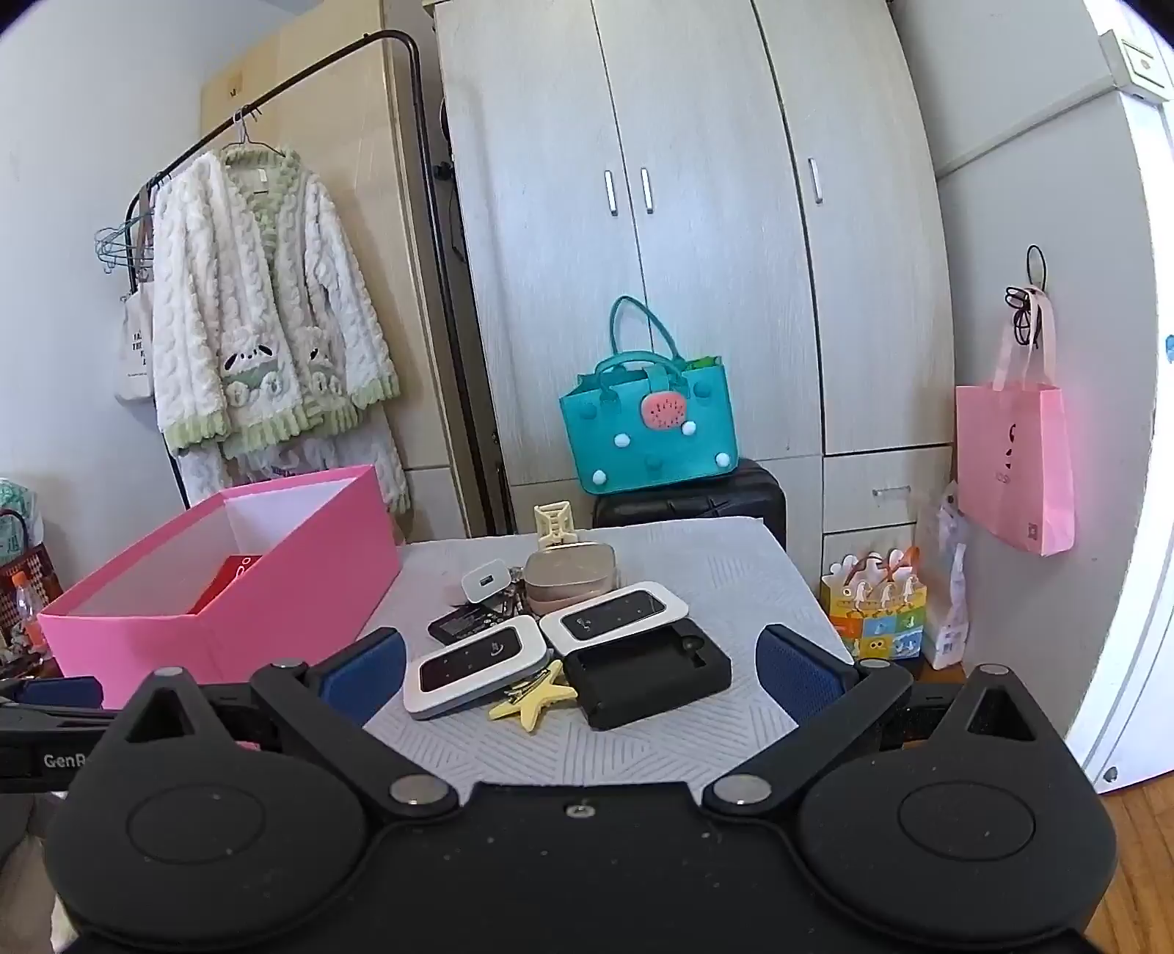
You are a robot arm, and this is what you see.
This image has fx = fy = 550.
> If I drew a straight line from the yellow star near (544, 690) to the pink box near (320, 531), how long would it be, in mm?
204
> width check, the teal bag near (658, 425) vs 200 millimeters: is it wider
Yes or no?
yes
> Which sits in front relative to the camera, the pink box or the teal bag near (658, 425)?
pink box
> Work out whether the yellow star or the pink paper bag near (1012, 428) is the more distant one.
pink paper bag
